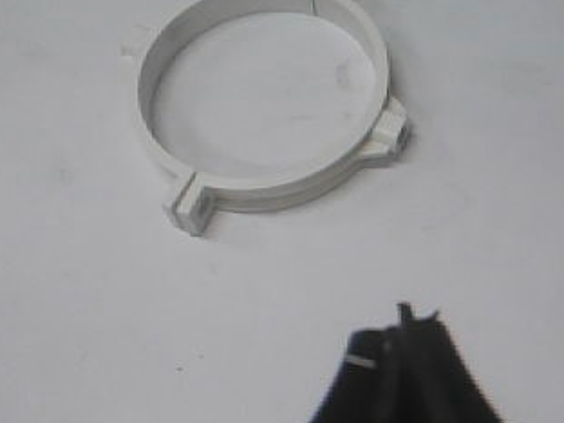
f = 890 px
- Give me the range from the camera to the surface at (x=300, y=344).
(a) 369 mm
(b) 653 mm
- a
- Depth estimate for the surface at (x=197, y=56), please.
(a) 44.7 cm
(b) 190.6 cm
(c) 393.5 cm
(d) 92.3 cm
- a
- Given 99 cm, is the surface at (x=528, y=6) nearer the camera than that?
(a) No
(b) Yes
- b
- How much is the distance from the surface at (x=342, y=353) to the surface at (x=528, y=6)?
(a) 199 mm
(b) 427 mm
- a
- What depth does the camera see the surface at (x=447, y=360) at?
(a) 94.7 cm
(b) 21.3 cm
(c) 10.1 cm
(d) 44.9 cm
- c
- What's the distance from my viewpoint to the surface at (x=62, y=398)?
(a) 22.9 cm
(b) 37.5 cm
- b
